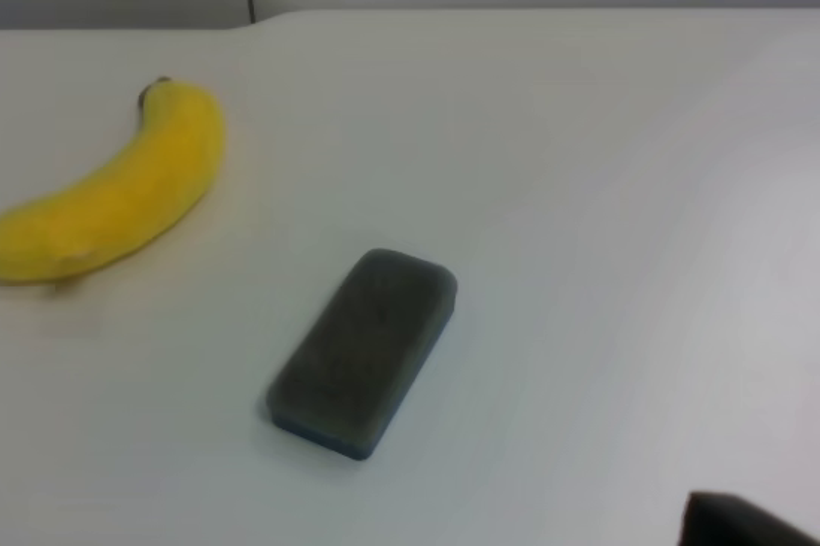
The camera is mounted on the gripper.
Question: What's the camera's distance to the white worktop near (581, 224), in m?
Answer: About 0.503 metres from the camera.

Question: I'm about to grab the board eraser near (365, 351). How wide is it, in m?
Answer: About 0.056 metres, judging by the image.

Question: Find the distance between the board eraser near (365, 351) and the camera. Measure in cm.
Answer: Roughly 43.4 centimetres.

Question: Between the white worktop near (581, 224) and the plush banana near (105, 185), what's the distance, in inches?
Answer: My estimate is 10.1 inches.

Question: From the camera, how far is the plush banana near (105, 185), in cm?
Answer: About 48.9 centimetres from the camera.

